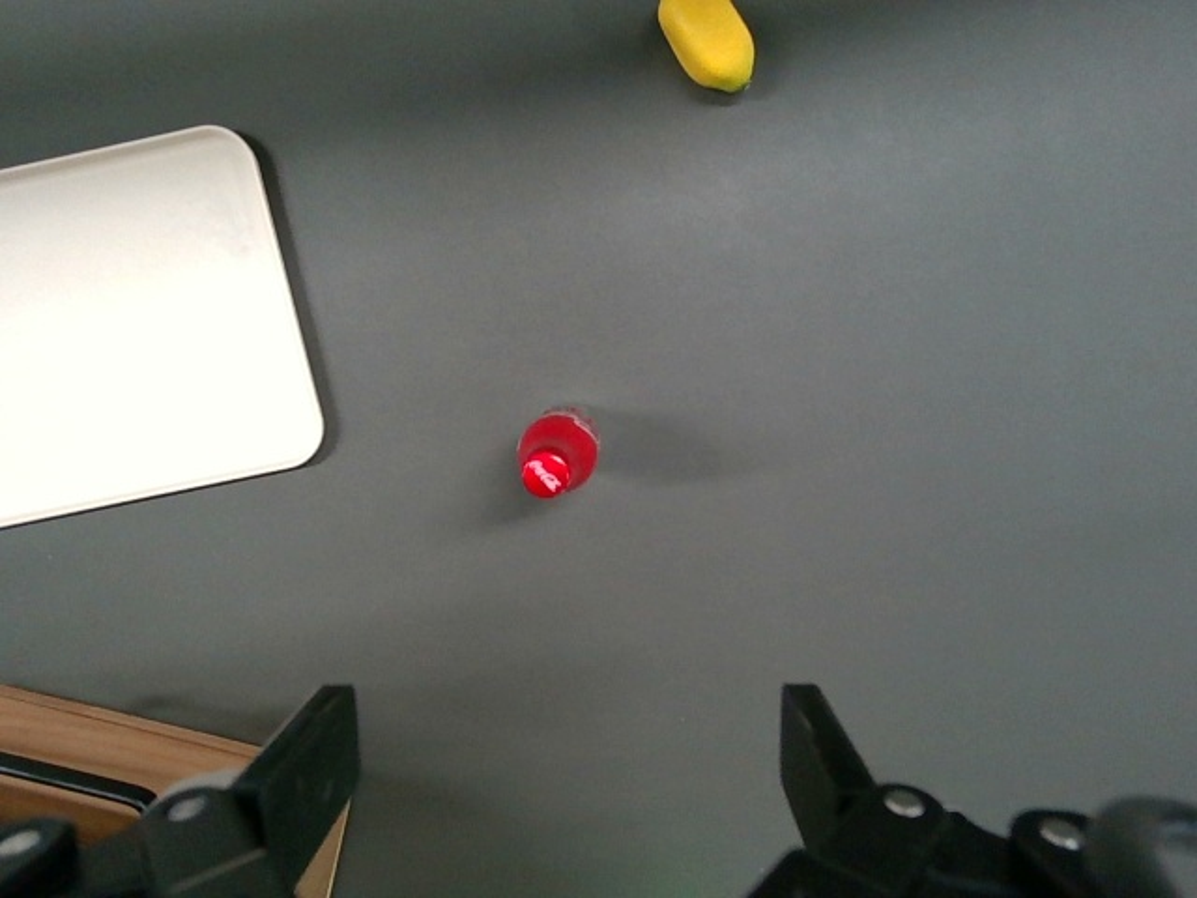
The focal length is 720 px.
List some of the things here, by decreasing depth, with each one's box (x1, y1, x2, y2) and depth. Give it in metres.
1. white tray: [0, 127, 324, 526]; 0.579 m
2. yellow fruit: [658, 0, 754, 94]; 0.514 m
3. red bottle: [516, 406, 600, 500]; 0.458 m

